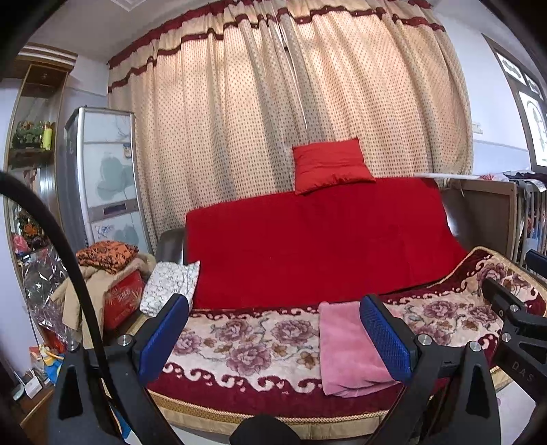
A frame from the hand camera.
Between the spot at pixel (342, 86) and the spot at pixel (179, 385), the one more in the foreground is the spot at pixel (179, 385).
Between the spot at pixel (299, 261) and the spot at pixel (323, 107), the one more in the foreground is the spot at pixel (299, 261).
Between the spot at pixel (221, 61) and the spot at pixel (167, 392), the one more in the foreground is the spot at pixel (167, 392).
